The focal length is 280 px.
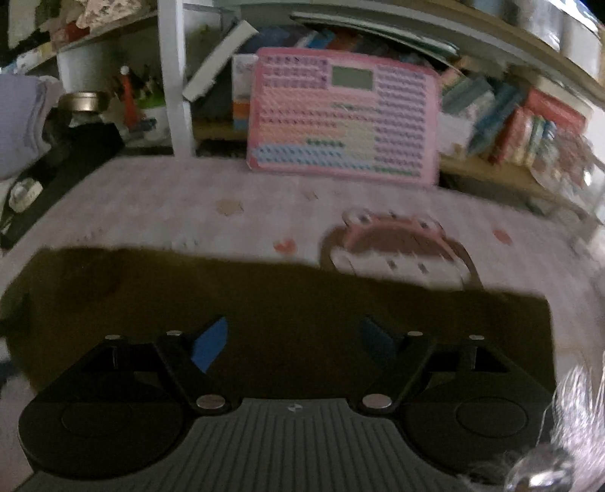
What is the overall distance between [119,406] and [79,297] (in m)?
0.216

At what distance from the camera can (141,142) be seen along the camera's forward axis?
0.542m

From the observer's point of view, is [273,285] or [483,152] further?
[483,152]

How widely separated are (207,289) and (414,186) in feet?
1.204

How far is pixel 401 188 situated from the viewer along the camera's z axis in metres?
0.420

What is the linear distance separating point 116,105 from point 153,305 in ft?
2.060

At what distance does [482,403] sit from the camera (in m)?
0.047

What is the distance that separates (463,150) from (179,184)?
0.503 m

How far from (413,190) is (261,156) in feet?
0.815

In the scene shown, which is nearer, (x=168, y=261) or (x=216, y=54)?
(x=168, y=261)

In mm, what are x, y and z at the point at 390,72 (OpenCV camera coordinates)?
(160, -293, 374)

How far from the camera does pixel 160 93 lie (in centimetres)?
54.8

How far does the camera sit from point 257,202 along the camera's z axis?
37.1 cm

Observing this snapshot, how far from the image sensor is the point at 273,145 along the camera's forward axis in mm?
420

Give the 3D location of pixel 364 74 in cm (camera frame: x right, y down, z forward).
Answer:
(11.6, -28.6, 37.9)

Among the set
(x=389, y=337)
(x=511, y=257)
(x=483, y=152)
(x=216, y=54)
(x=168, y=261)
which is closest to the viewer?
(x=389, y=337)

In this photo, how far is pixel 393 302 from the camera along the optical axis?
229mm

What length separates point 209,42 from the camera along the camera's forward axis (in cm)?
49.6

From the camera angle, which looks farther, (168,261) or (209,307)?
(168,261)

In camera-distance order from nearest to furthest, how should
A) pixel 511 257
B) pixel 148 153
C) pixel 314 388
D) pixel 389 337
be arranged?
pixel 389 337 < pixel 314 388 < pixel 511 257 < pixel 148 153

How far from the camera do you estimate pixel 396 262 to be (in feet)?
0.972

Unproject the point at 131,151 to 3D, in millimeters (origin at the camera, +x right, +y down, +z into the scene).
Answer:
(-366, -228, 535)

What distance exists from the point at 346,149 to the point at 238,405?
0.421 metres
